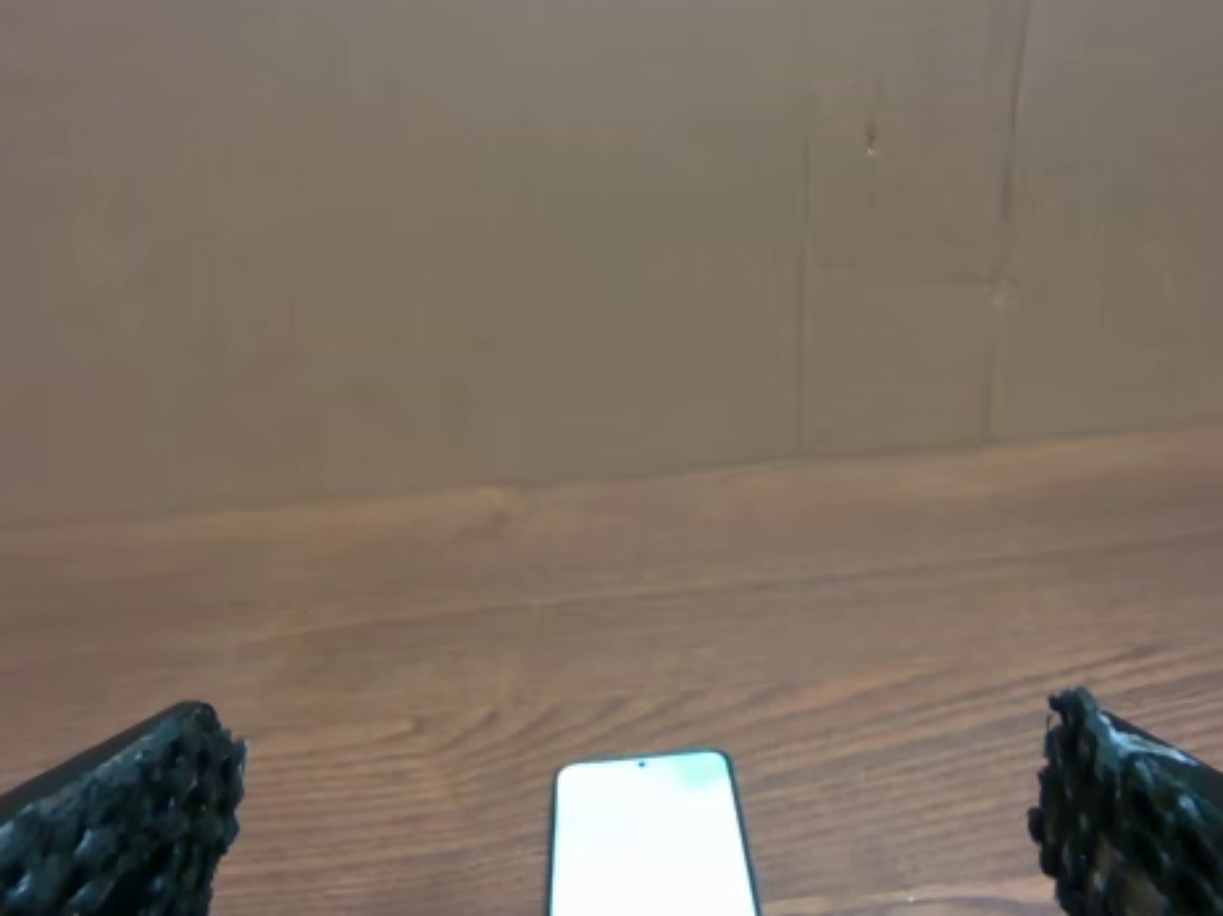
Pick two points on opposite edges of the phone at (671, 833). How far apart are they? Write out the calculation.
Real size ≈ 7.3 cm
Edges: (553, 833), (743, 833)
Size in the image = 743 − 553 = 190 px
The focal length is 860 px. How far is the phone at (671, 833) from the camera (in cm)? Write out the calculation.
Depth = focal length × real size ÷ size in the image = 860 × 7.3 ÷ 190 = 33.0 cm
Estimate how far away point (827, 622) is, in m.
0.46
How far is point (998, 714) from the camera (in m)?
0.39
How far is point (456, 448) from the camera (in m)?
0.64
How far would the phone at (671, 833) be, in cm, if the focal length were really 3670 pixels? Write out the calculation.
Depth = focal length × real size ÷ size in the image = 3670 × 7.3 ÷ 190 = 141.0 cm
